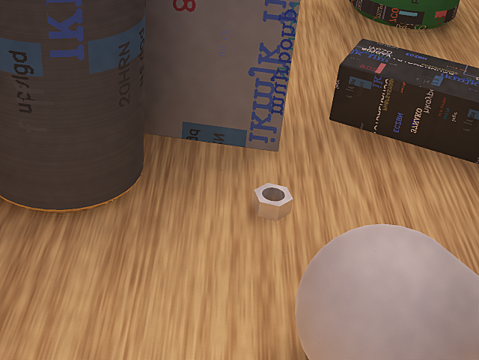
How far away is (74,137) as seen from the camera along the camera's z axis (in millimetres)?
273

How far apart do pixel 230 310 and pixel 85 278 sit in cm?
5.9

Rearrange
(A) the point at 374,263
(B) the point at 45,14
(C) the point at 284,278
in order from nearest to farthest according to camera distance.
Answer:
(A) the point at 374,263 < (B) the point at 45,14 < (C) the point at 284,278

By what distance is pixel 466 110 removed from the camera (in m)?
0.35

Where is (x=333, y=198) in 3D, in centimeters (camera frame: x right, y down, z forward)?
(4.6, 0.9, 32.6)

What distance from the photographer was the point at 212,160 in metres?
0.34

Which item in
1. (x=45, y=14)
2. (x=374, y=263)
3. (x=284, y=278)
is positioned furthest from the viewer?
(x=284, y=278)

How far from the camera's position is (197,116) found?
0.35m

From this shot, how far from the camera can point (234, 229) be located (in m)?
0.30

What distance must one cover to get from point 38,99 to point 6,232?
6.2 cm

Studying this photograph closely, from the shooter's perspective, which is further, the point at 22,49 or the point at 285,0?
the point at 285,0

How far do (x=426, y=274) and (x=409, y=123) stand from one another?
0.18m

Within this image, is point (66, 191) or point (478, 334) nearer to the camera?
point (478, 334)

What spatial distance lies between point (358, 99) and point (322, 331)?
0.20 metres

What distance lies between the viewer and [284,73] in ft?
1.08

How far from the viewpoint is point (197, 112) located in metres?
0.35

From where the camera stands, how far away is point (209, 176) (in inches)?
13.04

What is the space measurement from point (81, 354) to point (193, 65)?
0.512ft

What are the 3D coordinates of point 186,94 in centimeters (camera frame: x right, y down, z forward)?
(-2.7, -4.4, 34.2)

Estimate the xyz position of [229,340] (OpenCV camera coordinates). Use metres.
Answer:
(-0.004, 0.059, 0.246)

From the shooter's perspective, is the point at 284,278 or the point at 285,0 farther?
the point at 285,0

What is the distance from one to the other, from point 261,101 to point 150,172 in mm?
66

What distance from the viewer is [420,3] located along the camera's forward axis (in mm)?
503
